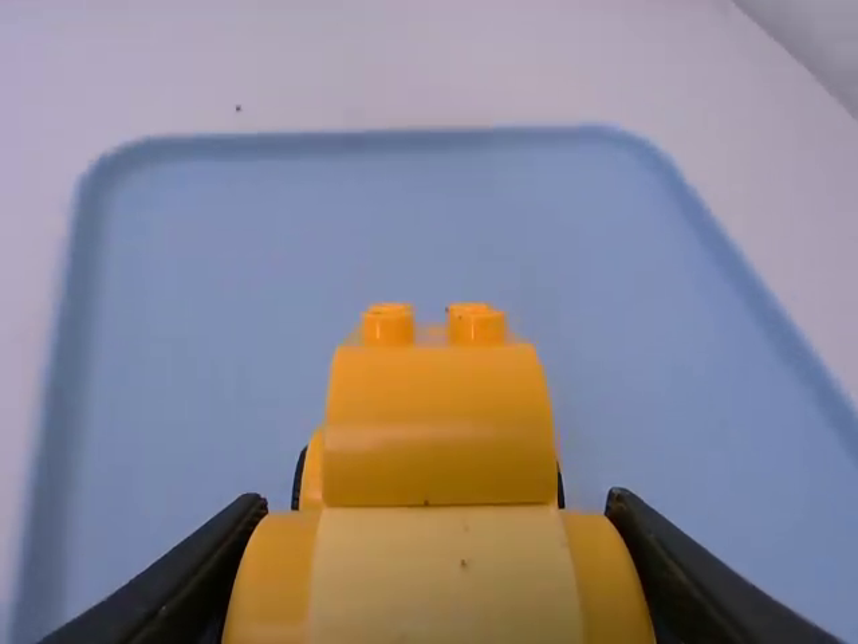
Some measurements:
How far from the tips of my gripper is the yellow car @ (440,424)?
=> The Euclidean distance from the gripper fingertips to the yellow car @ (440,424) is 2.7 cm.
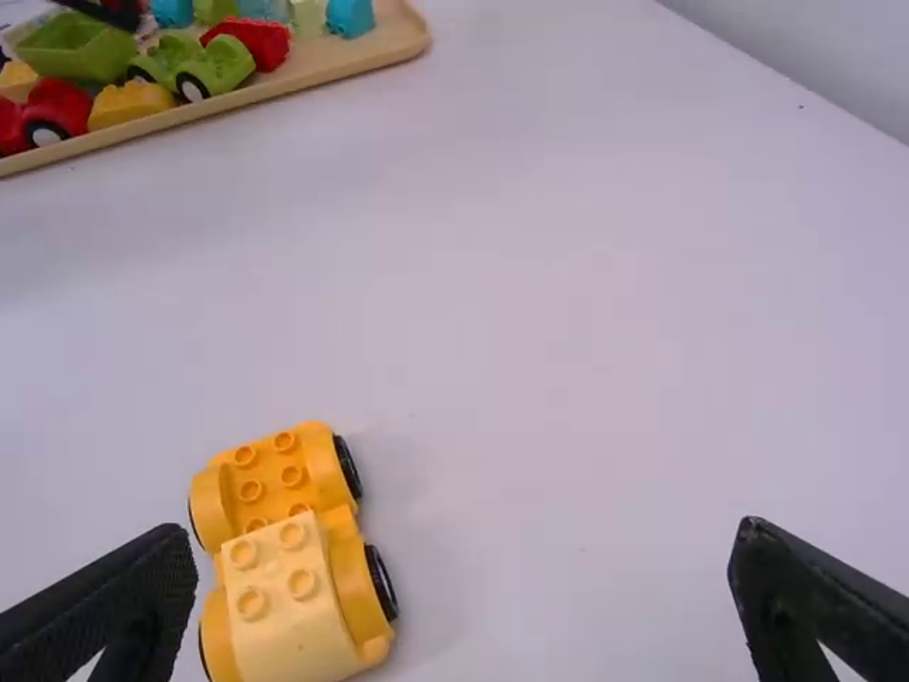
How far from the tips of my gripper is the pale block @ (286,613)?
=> The Euclidean distance from the gripper fingertips to the pale block @ (286,613) is 10.1 cm.
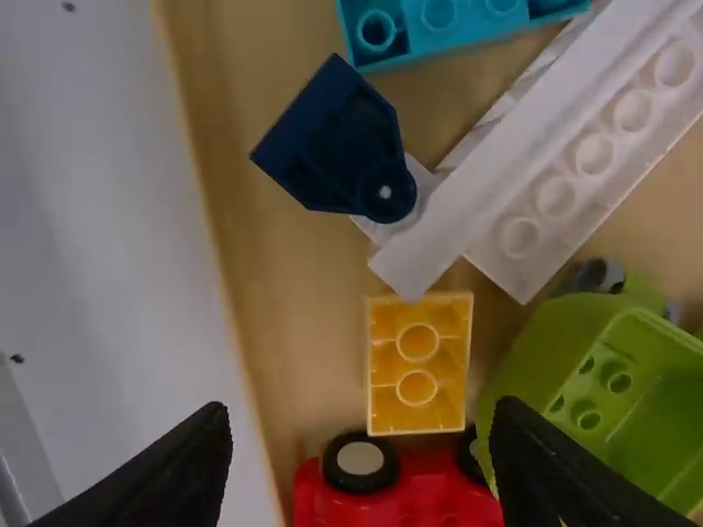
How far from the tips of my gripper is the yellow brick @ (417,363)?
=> The Euclidean distance from the gripper fingertips to the yellow brick @ (417,363) is 4.8 cm.
